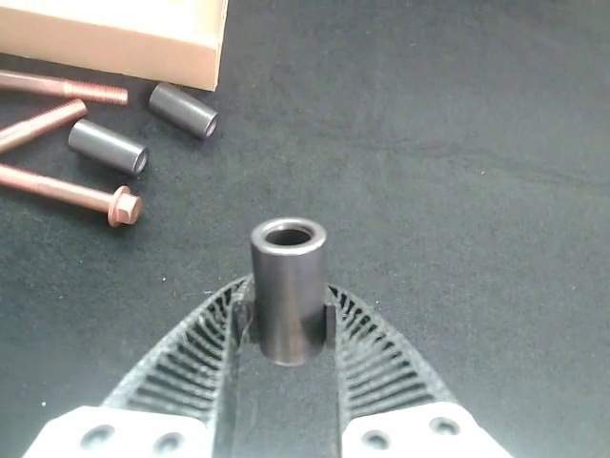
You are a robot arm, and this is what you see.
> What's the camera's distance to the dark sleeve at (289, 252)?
10.9 centimeters from the camera.
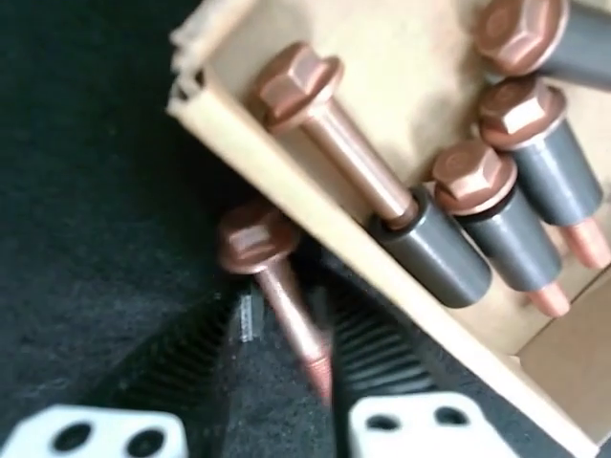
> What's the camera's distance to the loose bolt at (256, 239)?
10.6 centimeters from the camera.
